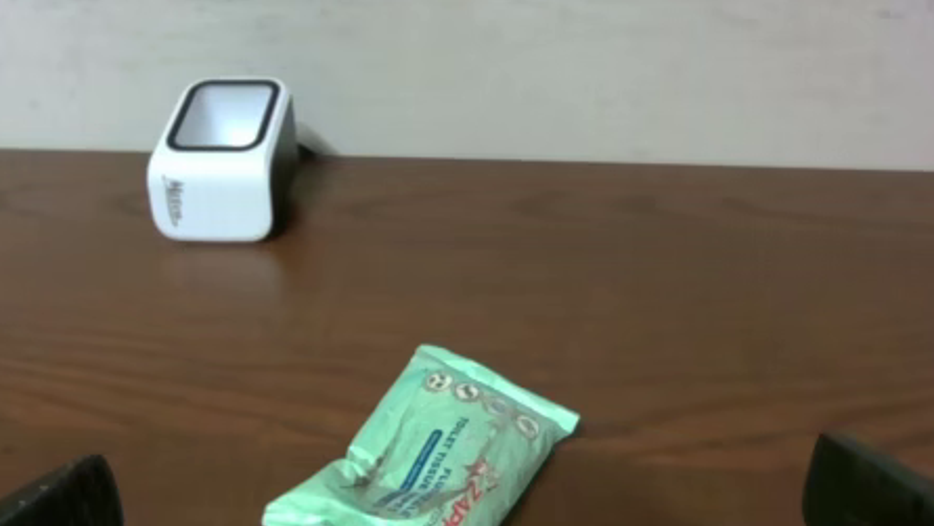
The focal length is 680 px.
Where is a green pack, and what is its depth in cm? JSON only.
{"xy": [409, 501], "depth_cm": 25.7}
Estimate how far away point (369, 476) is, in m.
0.272
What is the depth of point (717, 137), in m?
0.581
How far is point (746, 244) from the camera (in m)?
0.481
